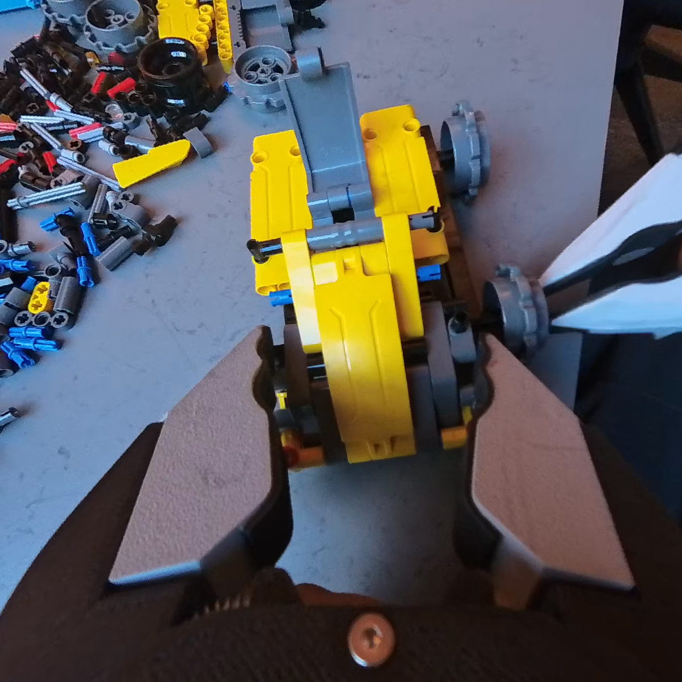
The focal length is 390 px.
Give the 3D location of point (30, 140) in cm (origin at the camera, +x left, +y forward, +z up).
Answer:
(15.6, 22.7, 10.1)

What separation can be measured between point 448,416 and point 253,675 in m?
0.09

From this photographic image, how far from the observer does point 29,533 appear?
0.15 meters

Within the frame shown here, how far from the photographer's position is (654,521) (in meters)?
0.06

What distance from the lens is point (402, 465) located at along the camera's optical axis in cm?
14.5

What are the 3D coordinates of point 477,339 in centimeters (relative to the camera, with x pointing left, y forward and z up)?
(-4.6, 12.3, 0.0)

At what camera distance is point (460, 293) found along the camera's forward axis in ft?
0.47

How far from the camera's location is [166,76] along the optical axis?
212 millimetres

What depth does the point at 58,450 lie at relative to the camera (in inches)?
6.39

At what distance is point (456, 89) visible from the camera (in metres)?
0.22

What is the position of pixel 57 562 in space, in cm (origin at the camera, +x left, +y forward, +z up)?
(4.4, 6.4, -3.6)

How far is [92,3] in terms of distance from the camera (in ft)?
0.81

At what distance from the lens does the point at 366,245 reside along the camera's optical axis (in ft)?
0.41

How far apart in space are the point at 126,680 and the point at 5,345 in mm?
178
